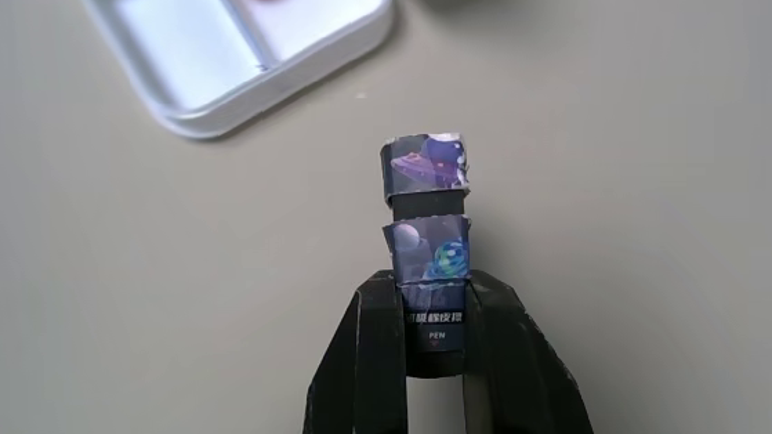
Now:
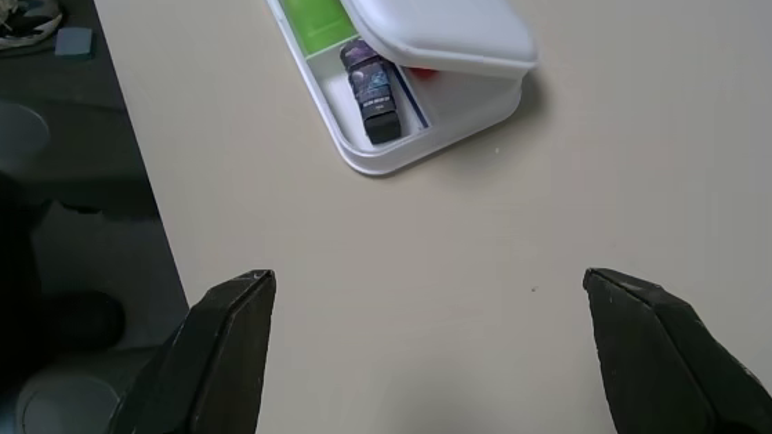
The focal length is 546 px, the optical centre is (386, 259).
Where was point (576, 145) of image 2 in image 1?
[469, 79]
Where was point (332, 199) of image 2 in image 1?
[151, 177]
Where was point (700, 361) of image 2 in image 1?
on the gripper
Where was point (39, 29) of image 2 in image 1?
out of view
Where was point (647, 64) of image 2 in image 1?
out of view
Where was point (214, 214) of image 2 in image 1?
out of view
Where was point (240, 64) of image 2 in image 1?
out of view
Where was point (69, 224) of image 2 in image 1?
out of view
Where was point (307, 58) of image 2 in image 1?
out of view
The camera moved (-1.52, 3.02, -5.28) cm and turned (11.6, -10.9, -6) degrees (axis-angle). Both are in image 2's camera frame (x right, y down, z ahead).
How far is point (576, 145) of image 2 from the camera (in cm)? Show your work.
Match in image 1: (469, 79)
Lens distortion: small
Corrected for the turn = (469, 79) rotated by (-11.6, 10.9, 6) degrees = (587, 205)
Parallax in y = 205 - 145 = 60 px
Pixels from centre = 205 - 259 = -54 px
Depth = (focal length × move down - pixels from centre × move ahead) / parallax = (546 × 3.02 - (-54) × (-5.28)) / 60 = (1648.92 - 285.12) / 60 = 1363.8 / 60 = 22.7 cm
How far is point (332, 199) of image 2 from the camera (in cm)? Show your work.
Match in image 1: (151, 177)
Lens distortion: small
Corrected for the turn = (151, 177) rotated by (-11.6, 10.9, 6) degrees = (272, 273)
Parallax in y = 273 - 199 = 74 px
Pixels from centre = 273 - 259 = 14 px
Depth = (focal length × move down - pixels from centre × move ahead) / parallax = (546 × 3.02 - 14 × (-5.28)) / 74 = (1648.92 - (-73.92)) / 74 = 1722.84 / 74 = 23.3 cm
